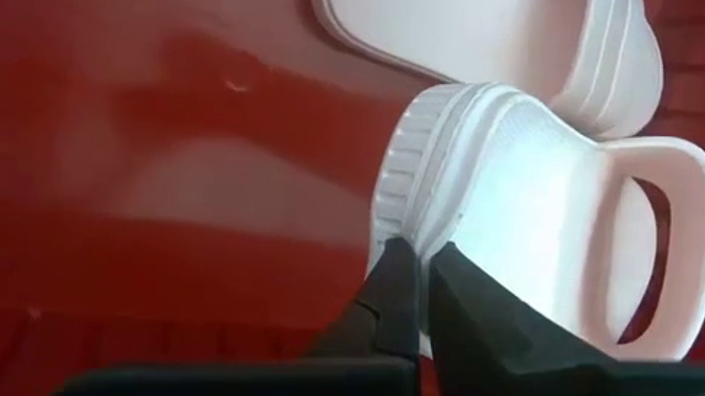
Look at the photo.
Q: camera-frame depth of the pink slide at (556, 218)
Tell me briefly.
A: Close to 0.164 m.
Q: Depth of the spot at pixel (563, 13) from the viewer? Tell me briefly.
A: I'd estimate 0.259 m.
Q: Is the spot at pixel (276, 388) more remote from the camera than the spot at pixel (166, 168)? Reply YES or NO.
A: NO.
